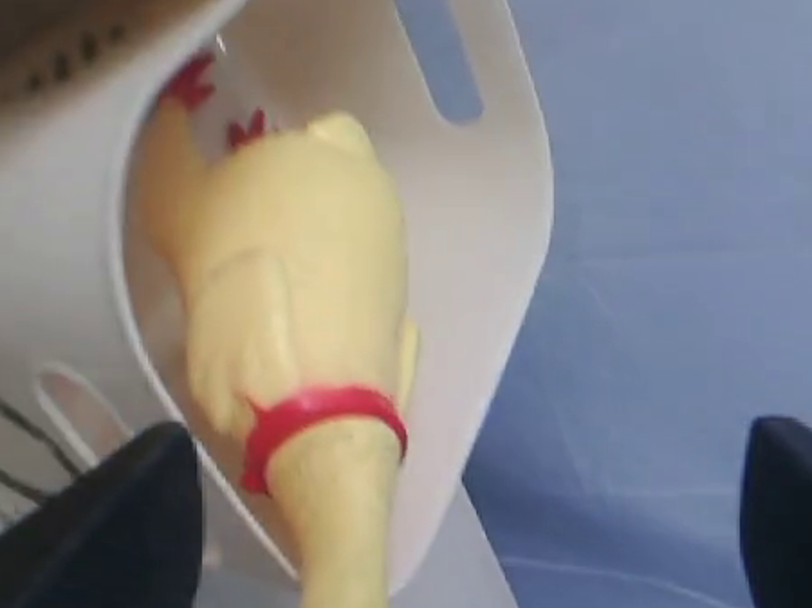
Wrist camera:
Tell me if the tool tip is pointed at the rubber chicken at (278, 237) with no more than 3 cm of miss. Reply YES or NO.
NO
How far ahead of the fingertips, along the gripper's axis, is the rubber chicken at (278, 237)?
15.2 cm
